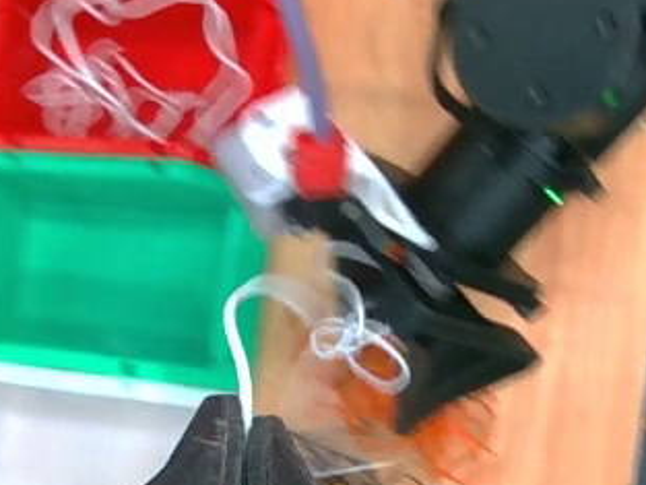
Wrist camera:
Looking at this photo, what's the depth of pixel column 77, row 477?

About 21.3 inches

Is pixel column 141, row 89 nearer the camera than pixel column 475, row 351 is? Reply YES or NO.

NO

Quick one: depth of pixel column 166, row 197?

About 20.9 inches

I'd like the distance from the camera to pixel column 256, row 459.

About 4.4 inches

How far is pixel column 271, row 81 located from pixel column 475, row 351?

About 9.1 inches

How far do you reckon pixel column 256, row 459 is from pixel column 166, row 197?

About 16.9 inches

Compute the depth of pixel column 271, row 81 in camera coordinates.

About 21.3 inches

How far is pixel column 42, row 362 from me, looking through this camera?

About 18.8 inches

